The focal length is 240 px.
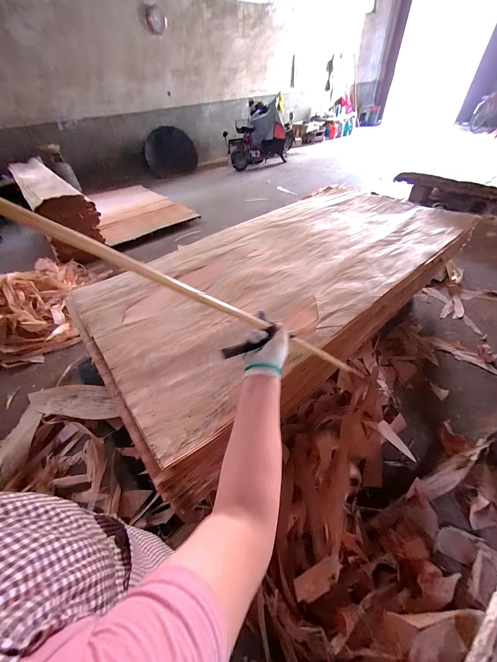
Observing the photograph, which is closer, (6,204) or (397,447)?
(6,204)

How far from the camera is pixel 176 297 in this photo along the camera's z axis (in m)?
1.228

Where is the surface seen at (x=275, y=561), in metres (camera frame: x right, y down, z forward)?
(0.106, 0.891, 0.917)

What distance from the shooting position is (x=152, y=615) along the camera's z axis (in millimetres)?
154

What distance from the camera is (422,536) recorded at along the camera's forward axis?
1.013m

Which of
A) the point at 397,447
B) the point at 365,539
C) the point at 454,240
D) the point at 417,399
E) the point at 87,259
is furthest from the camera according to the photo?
the point at 87,259

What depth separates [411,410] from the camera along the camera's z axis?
1.406m

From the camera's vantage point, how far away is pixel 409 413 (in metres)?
1.394

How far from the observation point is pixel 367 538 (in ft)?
3.402

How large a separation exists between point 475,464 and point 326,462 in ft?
2.603

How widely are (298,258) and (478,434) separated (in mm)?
1433

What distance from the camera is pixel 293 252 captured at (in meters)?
1.537

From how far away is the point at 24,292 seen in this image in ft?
6.173

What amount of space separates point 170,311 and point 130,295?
0.878ft

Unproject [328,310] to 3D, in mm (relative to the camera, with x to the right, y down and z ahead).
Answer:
(399, -101, 1187)

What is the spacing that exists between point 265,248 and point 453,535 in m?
1.754

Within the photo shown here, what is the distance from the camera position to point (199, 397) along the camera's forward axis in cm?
91.0

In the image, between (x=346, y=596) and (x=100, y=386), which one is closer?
(x=346, y=596)

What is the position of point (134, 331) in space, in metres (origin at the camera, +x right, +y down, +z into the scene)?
(-0.539, 0.004, 1.123)

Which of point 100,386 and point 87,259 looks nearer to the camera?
point 100,386

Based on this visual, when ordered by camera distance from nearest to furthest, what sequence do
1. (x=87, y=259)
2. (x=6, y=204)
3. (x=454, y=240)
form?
(x=6, y=204) → (x=454, y=240) → (x=87, y=259)

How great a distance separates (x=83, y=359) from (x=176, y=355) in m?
1.104

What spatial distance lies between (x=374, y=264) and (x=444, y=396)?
922 mm
